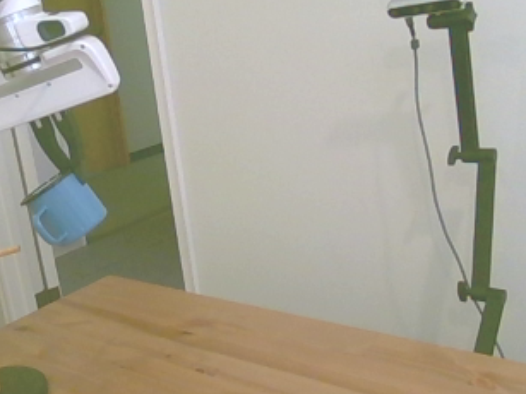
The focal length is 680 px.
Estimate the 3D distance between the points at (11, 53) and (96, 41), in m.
0.099
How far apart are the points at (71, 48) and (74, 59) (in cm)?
1.6
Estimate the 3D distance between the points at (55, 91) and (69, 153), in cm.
8.0
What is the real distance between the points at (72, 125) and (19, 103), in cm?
6.8
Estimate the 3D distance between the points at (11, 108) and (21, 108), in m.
0.013
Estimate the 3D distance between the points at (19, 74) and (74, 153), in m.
0.115
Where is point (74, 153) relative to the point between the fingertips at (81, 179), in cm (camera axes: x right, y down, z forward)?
-0.4, -3.1, -2.4
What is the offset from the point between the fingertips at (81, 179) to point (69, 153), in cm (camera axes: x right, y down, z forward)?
-1.0, -3.1, -2.4
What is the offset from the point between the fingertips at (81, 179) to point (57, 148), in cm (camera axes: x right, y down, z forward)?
-2.5, -3.8, -2.4
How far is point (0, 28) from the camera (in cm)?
76.8
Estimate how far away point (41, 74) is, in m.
0.812
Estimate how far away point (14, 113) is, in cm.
83.1
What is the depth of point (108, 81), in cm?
80.2
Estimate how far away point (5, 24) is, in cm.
76.7
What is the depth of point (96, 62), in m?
0.793
